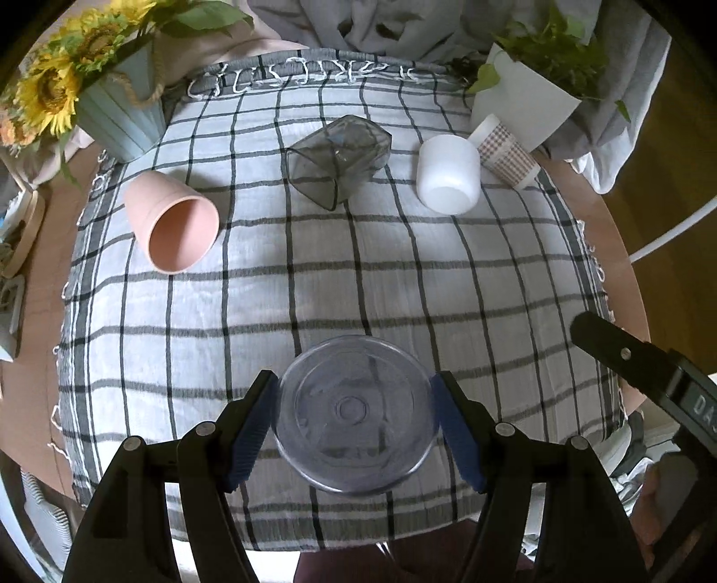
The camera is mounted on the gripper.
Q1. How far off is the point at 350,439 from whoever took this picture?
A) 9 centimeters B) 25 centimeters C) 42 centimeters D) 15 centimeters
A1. A) 9 centimeters

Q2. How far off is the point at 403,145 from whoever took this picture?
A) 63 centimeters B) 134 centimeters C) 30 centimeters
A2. C) 30 centimeters

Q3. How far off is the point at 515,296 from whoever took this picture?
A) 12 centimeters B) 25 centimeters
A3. B) 25 centimeters

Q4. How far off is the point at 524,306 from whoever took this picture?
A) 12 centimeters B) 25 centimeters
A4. B) 25 centimeters

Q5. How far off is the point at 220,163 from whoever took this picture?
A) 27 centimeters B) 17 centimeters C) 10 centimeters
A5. A) 27 centimeters

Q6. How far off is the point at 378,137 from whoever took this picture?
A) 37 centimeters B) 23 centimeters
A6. B) 23 centimeters

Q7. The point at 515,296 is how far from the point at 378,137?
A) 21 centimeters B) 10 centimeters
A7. A) 21 centimeters

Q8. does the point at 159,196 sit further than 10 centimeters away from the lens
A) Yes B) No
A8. A) Yes

